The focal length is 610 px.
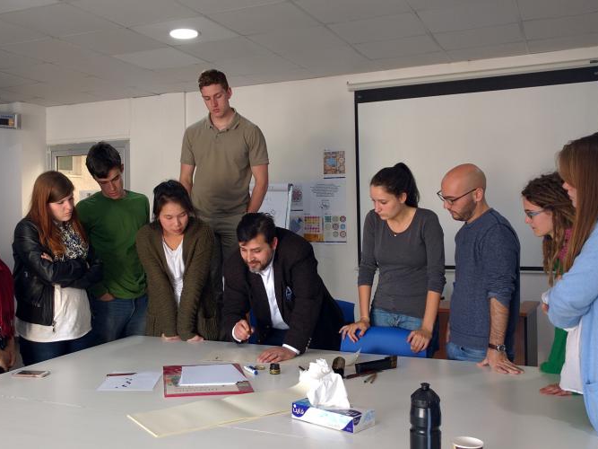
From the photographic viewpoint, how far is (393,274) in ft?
9.36

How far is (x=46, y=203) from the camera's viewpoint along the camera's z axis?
9.35 ft

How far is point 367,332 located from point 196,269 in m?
0.84

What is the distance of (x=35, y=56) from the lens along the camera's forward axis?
4736 mm

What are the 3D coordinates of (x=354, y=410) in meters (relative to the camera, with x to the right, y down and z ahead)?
(0.16, 0.53, 1.73)

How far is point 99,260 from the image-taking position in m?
3.07

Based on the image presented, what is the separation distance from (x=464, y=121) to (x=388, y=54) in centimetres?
90

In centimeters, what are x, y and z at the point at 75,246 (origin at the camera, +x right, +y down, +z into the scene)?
(-108, 11, 295)

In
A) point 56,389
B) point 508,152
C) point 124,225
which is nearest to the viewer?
point 56,389

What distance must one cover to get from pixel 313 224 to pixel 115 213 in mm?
2696

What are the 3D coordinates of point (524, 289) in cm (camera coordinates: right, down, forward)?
(185, 53, 503)

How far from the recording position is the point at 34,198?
2876 millimetres

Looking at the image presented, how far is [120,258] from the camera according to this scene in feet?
10.6

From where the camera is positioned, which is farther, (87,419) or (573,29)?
(573,29)

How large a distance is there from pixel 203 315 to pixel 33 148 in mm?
4817

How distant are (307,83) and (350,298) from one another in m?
2.04

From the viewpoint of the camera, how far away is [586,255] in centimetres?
155

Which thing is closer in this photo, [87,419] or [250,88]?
[87,419]

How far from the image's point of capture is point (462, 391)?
2011 millimetres

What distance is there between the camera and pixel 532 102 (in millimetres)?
4939

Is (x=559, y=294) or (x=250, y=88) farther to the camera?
(x=250, y=88)

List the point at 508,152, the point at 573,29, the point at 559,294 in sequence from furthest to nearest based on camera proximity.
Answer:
the point at 508,152, the point at 573,29, the point at 559,294

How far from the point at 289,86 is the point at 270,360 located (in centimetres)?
377
